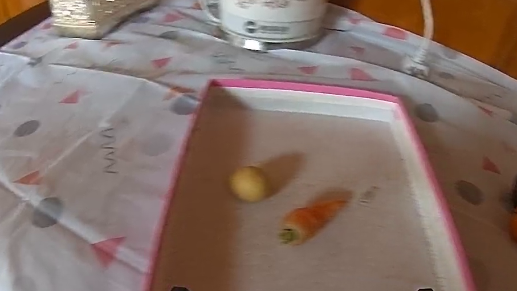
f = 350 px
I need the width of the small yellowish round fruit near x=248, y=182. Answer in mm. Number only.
26

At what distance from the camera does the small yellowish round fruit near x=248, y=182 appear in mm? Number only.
237

